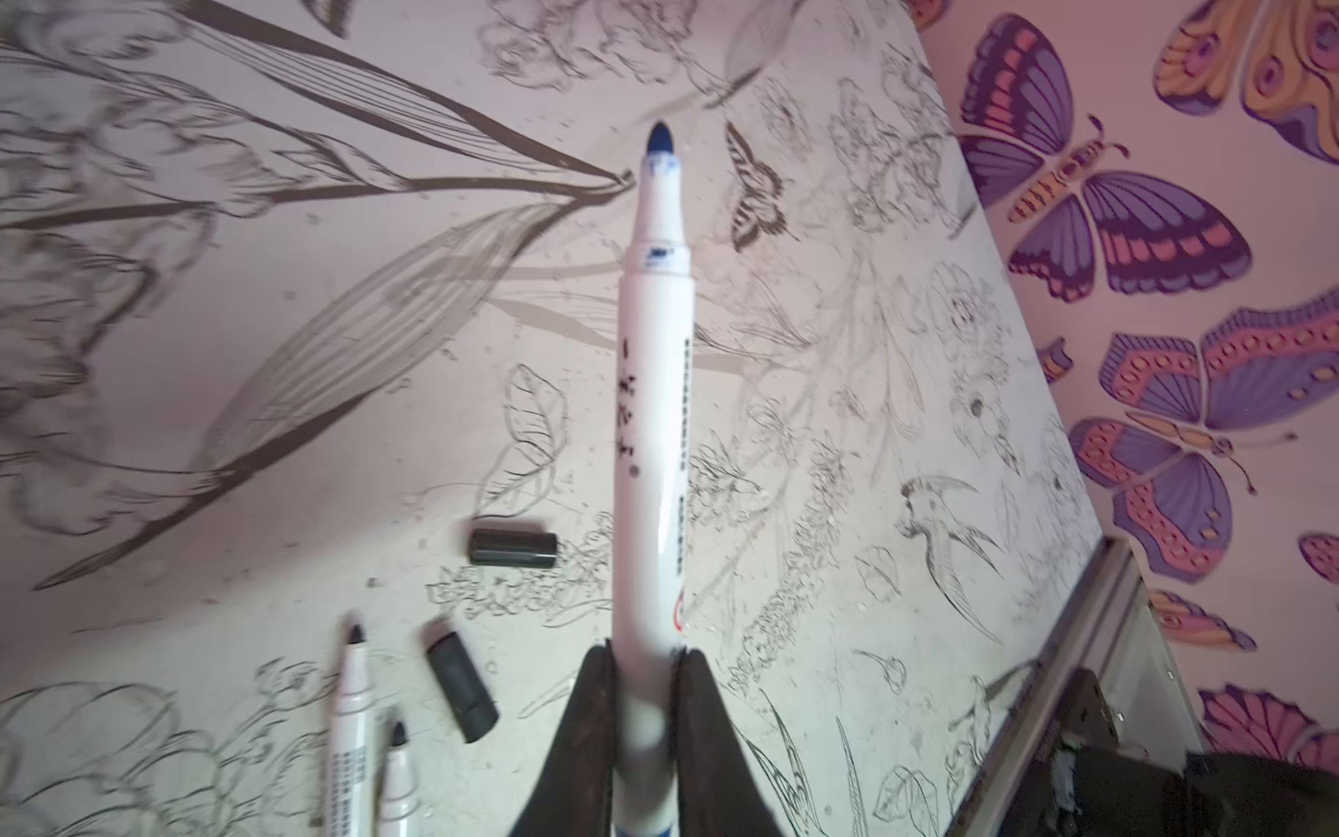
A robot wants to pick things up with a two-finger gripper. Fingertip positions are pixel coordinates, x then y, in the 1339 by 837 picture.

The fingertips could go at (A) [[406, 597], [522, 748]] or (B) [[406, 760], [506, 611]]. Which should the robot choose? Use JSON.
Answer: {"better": "A", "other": "blocked"}

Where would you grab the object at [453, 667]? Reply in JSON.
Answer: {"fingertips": [[400, 638], [515, 719]]}

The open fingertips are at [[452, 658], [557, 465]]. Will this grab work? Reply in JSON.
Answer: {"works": false, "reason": "blocked"}

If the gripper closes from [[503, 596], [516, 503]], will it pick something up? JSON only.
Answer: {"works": true}

